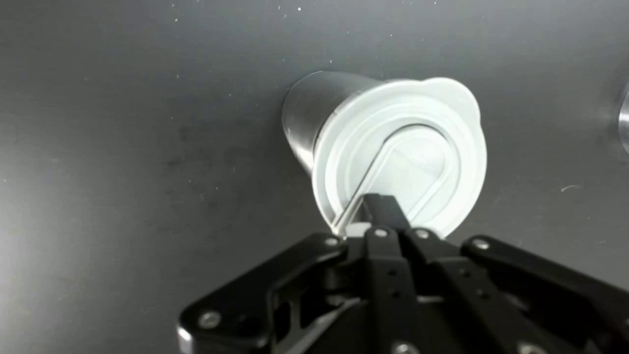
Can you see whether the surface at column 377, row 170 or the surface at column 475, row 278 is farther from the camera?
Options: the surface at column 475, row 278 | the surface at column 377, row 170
the surface at column 377, row 170
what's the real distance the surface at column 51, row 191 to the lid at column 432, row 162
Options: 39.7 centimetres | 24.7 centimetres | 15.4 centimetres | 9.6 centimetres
39.7 centimetres
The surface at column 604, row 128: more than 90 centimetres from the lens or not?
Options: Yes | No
No
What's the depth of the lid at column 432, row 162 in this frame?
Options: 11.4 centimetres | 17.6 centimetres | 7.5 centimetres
17.6 centimetres
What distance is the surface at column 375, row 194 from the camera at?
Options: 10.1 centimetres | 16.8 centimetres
16.8 centimetres
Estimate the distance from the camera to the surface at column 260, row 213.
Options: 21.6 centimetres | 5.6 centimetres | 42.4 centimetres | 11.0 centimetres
42.4 centimetres
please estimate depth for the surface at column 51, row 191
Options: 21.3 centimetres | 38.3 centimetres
38.3 centimetres
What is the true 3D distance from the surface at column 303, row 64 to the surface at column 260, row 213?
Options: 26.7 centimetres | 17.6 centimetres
17.6 centimetres
